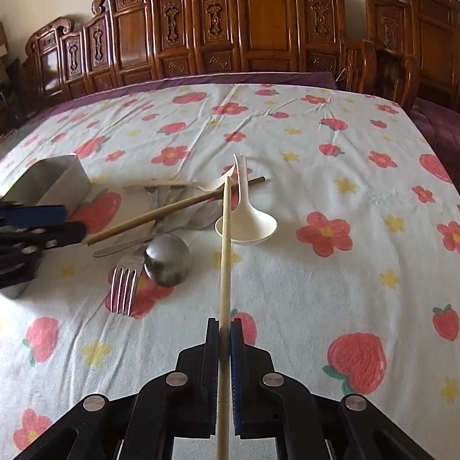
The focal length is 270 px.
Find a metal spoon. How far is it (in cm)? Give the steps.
Pixel: (166, 254)
Endpoints: (145, 260), (189, 260)
Span in the image = 189 - 145 = 44 px
Physical span ≈ 4.0 cm
Distance from the camera = focal length * physical span / span in the image = 270 * 4.0 / 44 = 24.5 cm
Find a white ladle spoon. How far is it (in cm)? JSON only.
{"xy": [252, 225], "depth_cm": 25.0}
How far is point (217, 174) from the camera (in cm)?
31.3
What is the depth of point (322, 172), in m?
0.297
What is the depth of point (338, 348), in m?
0.177
